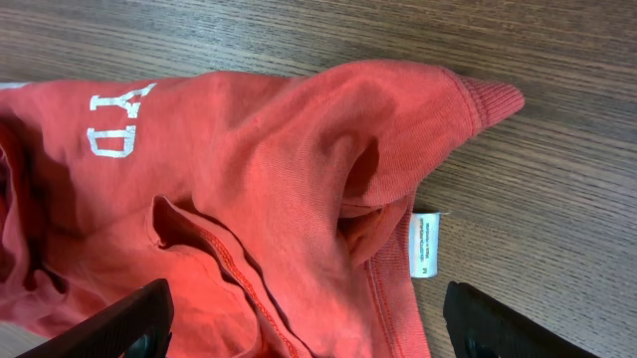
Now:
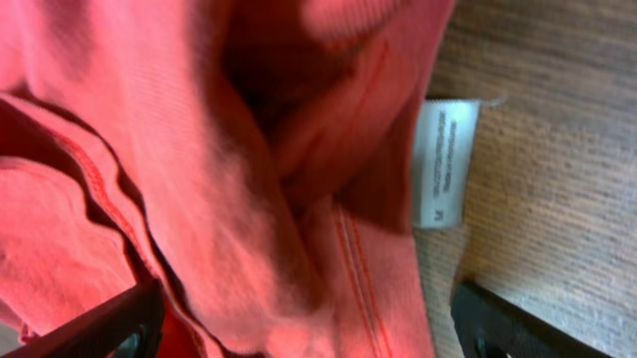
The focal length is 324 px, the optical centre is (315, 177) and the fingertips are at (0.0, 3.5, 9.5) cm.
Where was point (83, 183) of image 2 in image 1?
[216, 258]
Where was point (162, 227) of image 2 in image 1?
[281, 283]
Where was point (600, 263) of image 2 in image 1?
[511, 293]
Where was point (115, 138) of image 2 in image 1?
[241, 233]
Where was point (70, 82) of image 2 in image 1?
[223, 206]
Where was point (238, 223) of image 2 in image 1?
[336, 281]
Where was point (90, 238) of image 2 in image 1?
[214, 290]
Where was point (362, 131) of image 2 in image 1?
[382, 230]
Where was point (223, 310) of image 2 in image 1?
[315, 327]
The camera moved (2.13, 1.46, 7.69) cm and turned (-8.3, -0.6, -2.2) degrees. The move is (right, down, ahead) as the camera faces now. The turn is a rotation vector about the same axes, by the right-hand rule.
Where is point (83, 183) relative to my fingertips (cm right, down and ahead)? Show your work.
Match in image 1: (216, 258)
Lens distortion: small
Corrected for the turn = (216, 258) rotated by (8.3, 0.6, 2.2) degrees = (220, 206)
Disparity in x = 220 - 83 = 137 px
Pixels from centre = 220 - 315 = -95 px
Depth = (focal length × move right - pixels from centre × move ahead) / disparity = (324 × 2.13 - (-95) × 7.69) / 137 = (690.12 - (-730.55)) / 137 = 1420.67 / 137 = 10.4 cm
Right of the camera ≈ -7.6 cm
Down from the camera ≈ 0.2 cm
Offset = (right, down, depth) - fingertips = (-7.6, 0.2, 10.4) - (0.0, 3.5, 9.5) = (-7.6, -3.3, 0.9) cm
Between the fingers? no
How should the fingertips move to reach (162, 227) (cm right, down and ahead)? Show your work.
Match in image 1: (281, 283)
Lens distortion: small
Corrected for the turn = (281, 283) rotated by (8.3, 0.6, 2.2) degrees = (283, 232)
Disparity in x = 283 - 162 = 121 px
Pixels from centre = 283 - 315 = -32 px
Depth = (focal length × move right - pixels from centre × move ahead) / disparity = (324 × 2.13 - (-32) × 7.69) / 121 = (690.12 - (-246.08)) / 121 = 936.2 / 121 = 7.7 cm
Right of the camera = (x - centre x) × depth / focal length = (162 - 315) × 7.7 / 324 = -3.6 cm
Down from the camera = (y - centre y) × depth / focal length = (227 - 177) × 7.7 / 324 = 1.2 cm
Offset = (right, down, depth) - fingertips = (-3.6, 1.2, 7.7) - (0.0, 3.5, 9.5) = (-3.6, -2.3, -1.8) cm
Between the fingers? no
